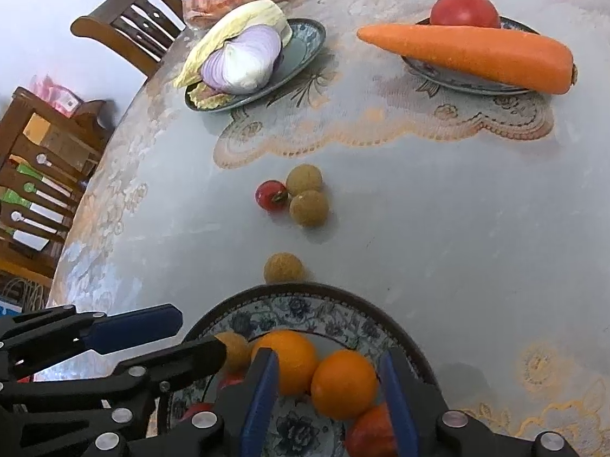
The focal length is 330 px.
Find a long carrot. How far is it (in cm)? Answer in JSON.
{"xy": [467, 51], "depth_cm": 18.7}
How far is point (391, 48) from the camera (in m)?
0.232
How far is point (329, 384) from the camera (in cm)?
14.9
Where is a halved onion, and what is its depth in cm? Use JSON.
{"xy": [242, 59], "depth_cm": 26.8}
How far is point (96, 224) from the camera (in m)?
0.326
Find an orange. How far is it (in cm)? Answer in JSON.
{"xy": [344, 384], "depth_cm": 14.7}
